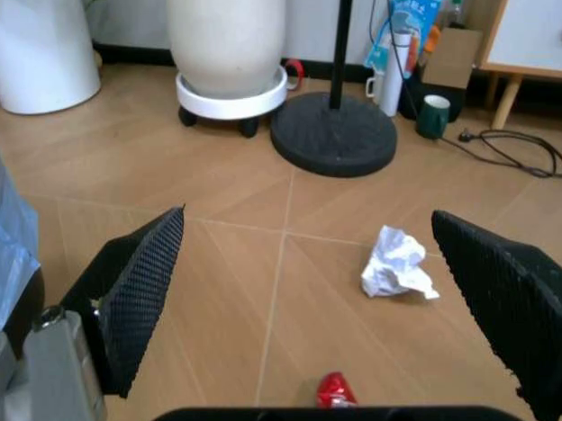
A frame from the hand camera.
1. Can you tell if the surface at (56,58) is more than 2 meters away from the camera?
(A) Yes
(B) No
B
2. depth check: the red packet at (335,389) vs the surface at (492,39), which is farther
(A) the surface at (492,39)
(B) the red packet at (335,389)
A
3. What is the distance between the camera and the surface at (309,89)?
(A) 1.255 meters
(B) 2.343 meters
A
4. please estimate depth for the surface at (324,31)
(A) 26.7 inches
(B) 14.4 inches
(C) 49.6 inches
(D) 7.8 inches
C
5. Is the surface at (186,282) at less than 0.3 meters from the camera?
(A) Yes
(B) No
B
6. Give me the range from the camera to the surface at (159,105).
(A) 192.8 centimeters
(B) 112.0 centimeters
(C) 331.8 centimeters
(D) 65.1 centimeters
B
